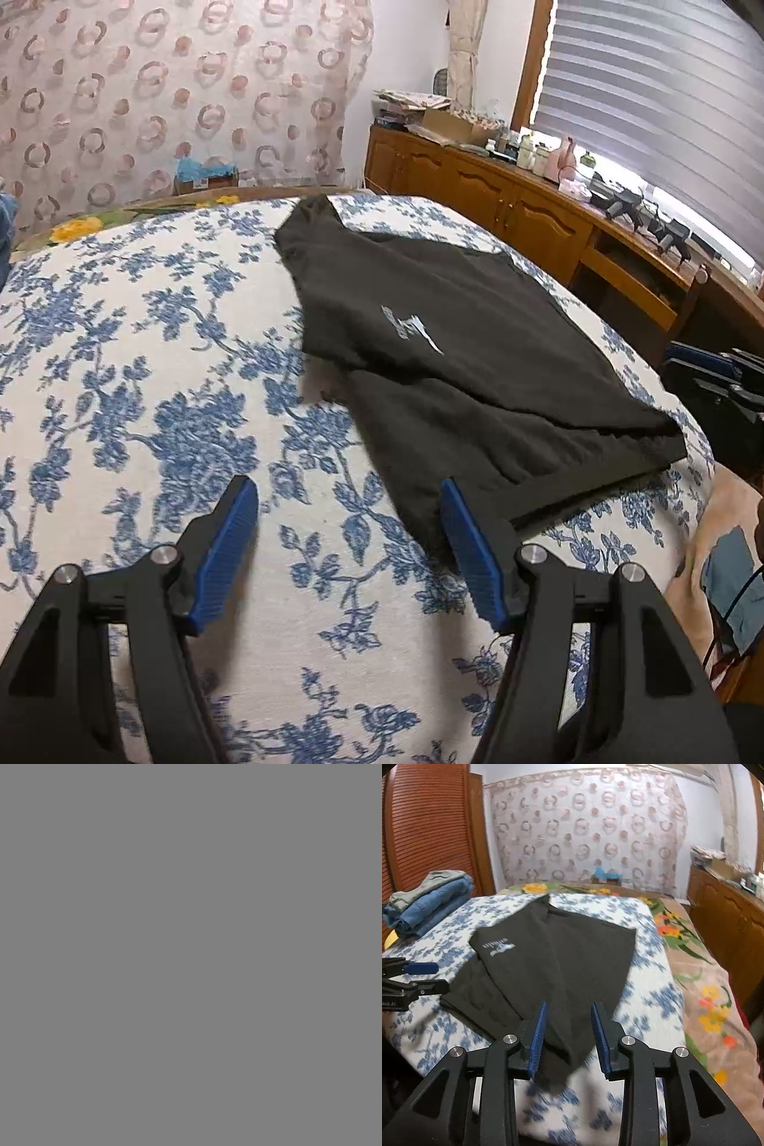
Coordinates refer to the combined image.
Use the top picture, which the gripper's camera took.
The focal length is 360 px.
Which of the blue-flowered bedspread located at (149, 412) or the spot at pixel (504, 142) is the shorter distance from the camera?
It looks like the blue-flowered bedspread located at (149, 412) is nearer.
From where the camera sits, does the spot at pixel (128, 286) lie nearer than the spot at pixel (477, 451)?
No
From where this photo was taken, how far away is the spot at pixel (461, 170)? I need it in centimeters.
Close to 143.1 cm.
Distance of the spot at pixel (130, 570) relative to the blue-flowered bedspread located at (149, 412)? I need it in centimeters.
It's about 10.3 cm.
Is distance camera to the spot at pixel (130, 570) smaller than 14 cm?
Yes
